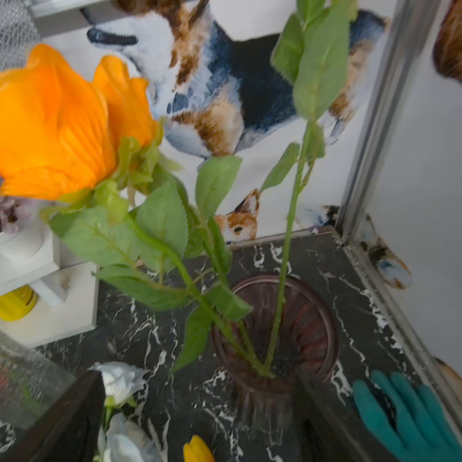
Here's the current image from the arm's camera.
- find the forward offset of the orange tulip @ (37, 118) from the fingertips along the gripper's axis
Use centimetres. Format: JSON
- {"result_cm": 5.8}
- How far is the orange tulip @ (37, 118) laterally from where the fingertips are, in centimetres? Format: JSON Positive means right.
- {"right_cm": -7.1}
